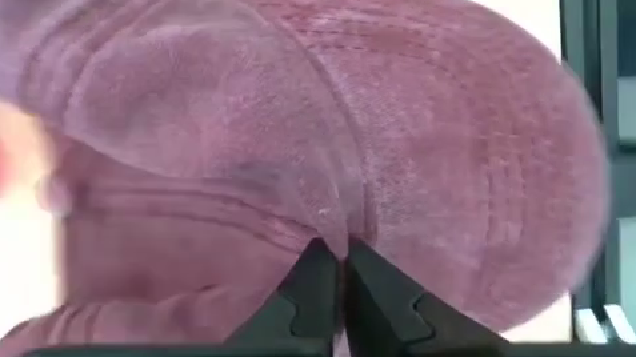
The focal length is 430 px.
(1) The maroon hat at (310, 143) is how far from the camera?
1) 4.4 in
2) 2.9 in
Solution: 1) 4.4 in
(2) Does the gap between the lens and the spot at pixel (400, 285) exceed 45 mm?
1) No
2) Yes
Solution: 2) Yes
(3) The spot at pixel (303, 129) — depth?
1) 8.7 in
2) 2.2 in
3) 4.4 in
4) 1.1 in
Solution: 3) 4.4 in
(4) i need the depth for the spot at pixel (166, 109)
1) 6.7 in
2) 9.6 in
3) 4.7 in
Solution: 3) 4.7 in
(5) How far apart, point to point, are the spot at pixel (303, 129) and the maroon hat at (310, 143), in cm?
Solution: 0.4 cm.
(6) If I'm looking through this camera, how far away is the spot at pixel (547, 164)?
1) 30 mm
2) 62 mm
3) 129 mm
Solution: 3) 129 mm
